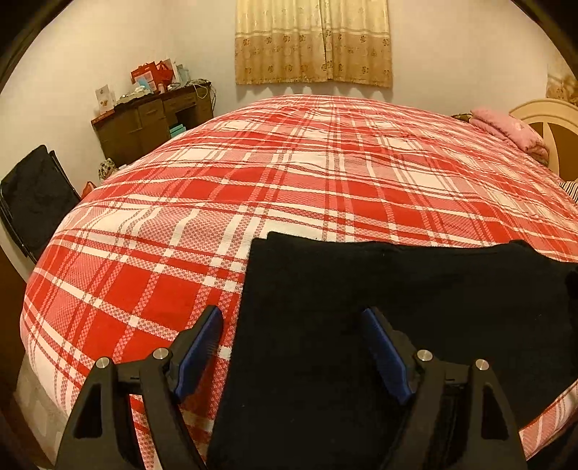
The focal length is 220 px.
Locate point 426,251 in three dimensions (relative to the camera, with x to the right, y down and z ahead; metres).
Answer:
(0.094, 0.002, 0.135)

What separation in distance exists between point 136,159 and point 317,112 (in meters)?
1.51

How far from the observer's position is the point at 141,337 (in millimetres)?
97

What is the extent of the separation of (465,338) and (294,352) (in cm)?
9.9

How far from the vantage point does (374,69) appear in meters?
1.49

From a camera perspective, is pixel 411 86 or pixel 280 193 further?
pixel 411 86

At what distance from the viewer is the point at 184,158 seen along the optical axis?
271 mm

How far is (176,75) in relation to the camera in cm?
156.7

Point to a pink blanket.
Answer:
(509, 130)

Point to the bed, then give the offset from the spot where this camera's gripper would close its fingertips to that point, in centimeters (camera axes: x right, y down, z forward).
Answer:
[289, 174], offset (-0.1, -11.7, 10.5)

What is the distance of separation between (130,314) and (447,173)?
16.16 inches

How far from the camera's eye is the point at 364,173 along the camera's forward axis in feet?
0.82

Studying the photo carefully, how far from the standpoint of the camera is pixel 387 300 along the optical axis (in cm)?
11.1

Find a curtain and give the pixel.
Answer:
[314, 40]

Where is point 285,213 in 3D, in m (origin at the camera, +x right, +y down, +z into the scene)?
(-0.004, -0.028, 0.179)

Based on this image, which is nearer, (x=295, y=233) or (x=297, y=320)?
(x=297, y=320)

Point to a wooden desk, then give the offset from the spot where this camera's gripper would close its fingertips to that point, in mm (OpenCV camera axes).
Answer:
(152,123), offset (-1048, -982, 1113)

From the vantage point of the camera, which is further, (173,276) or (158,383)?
(173,276)

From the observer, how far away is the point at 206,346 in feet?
0.28

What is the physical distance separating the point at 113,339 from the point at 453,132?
0.96 metres

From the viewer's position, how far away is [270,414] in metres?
0.07
